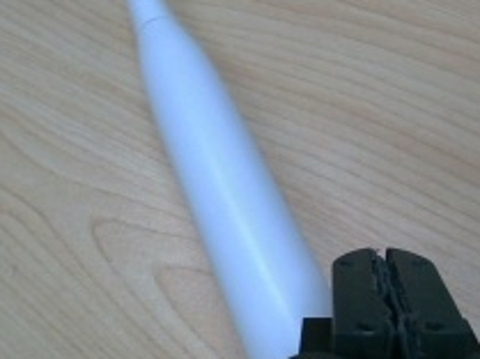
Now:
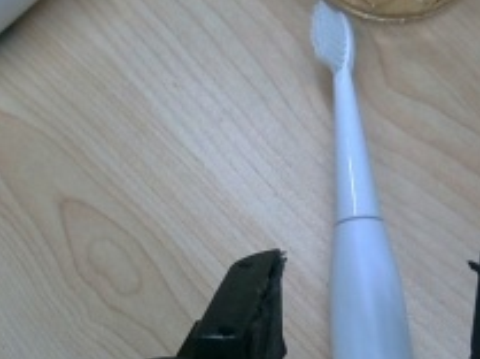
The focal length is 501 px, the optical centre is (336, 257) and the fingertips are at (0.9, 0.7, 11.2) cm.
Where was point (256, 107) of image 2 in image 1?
out of view
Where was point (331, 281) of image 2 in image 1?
[143, 76]
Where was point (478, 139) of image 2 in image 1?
out of view
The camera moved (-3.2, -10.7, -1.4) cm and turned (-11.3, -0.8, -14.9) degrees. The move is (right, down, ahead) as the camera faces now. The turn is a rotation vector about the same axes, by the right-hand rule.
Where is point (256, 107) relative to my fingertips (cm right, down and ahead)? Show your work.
In image 1: out of view, so can't triangulate
Estimated depth: about 18.7 cm
Right of the camera = (x - centre x) * depth / focal length = (256 - 336) * 18.7 / 501 = -3.0 cm
Down from the camera = (y - centre y) * depth / focal length = (107 - 257) * 18.7 / 501 = -5.6 cm
Offset = (right, down, depth) - fingertips = (-3.0, -5.6, 18.7) - (0.9, 0.7, 11.2) = (-3.9, -6.3, 7.5) cm
Between the fingers? no
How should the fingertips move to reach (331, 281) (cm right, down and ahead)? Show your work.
In image 1: (143, 76)
Lens distortion: small
Without the rotation = (143, 76) rotated by (11.3, 0.8, 14.9) degrees = (202, -93)
Shift in y = -93 - 281 = -374 px
Pixels from centre = -93 - 257 = -350 px
Depth = (focal length * move down - pixels from centre * move ahead) / shift = (501 * (-10.7) - (-350) * (-1.4)) / (-374) = (-5360.7 - 490) / (-374) = -5850.7 / (-374) = 15.6 cm
Right of the camera = (x - centre x) * depth / focal length = (331 - 336) * 15.6 / 501 = -0.2 cm
Down from the camera = (y - centre y) * depth / focal length = (281 - 257) * 15.6 / 501 = 0.7 cm
Offset = (right, down, depth) - fingertips = (-0.2, 0.7, 15.6) - (0.9, 0.7, 11.2) = (-1.1, 0.0, 4.4) cm
Between the fingers? no
